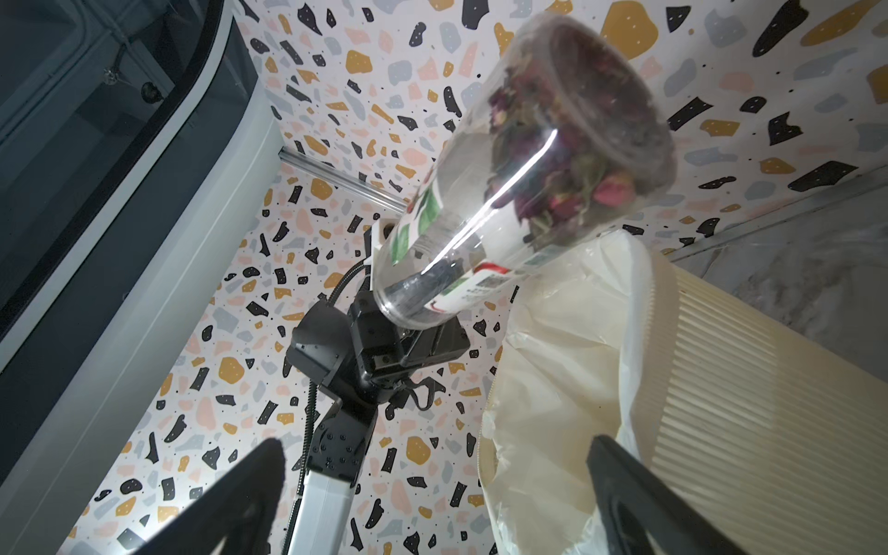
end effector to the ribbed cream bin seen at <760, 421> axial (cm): 7.4
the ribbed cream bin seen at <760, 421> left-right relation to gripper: right
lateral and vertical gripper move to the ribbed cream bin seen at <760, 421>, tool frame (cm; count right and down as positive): (19.9, 7.3)
